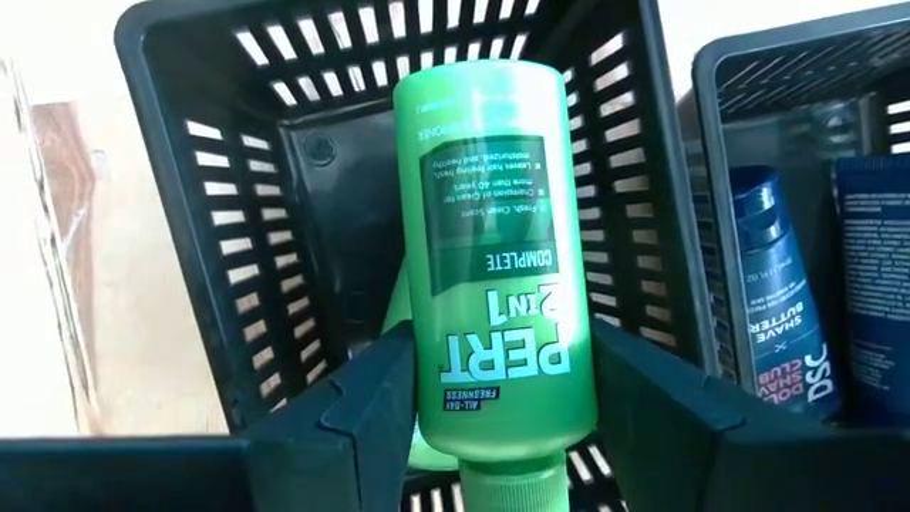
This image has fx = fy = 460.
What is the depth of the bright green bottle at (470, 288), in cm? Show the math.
Physical size: about 3.6 cm
Opposite edges: (409, 292), (584, 282)
Size in pixels = sqrt((584 - 409)^2 + (292 - 282)^2) = 175 px
Distance = focal length * physical size / size in pixels = 460 * 3.6 / 175 = 9.5 cm
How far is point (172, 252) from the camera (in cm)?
14.6
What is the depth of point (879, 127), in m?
0.164
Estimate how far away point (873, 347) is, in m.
0.156
